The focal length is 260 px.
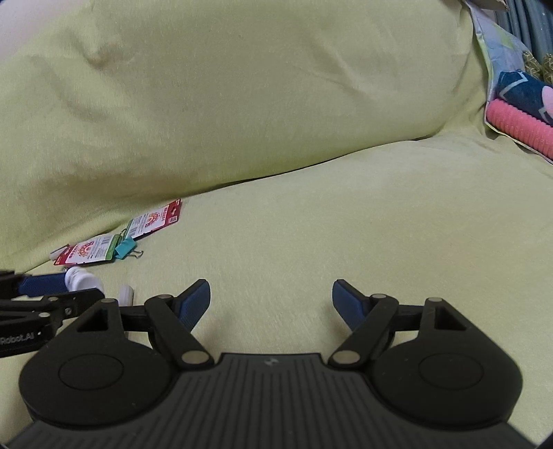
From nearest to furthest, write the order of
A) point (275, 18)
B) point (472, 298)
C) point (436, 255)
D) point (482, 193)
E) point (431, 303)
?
point (431, 303) → point (472, 298) → point (436, 255) → point (482, 193) → point (275, 18)

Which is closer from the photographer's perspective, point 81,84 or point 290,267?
point 290,267

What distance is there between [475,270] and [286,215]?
0.746 ft

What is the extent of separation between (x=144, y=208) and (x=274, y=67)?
340 mm

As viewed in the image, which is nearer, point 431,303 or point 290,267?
point 431,303

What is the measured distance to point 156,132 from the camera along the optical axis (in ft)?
1.221

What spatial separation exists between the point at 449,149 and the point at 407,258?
14.80 inches

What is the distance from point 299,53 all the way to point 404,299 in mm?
394

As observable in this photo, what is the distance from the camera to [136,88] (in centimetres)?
33.1

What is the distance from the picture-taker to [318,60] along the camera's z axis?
372 millimetres

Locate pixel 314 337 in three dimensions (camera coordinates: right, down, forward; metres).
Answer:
(0.029, 0.079, 0.175)

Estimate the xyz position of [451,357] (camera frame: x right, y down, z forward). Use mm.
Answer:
(46, 34, 50)

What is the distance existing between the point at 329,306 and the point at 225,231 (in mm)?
180

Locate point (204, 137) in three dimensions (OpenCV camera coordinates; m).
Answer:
(-0.113, -0.147, 0.397)

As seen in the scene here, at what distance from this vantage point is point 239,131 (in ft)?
1.326

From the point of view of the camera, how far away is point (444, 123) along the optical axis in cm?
53.9

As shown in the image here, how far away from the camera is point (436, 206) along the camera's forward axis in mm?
271

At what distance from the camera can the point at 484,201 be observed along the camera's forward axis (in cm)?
25.9

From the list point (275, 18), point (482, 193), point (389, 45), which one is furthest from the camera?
point (389, 45)

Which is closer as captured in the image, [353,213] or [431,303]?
[431,303]

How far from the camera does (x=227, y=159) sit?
428 mm

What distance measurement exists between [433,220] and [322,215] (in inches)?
5.19

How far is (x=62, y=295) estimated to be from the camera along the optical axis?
125 millimetres
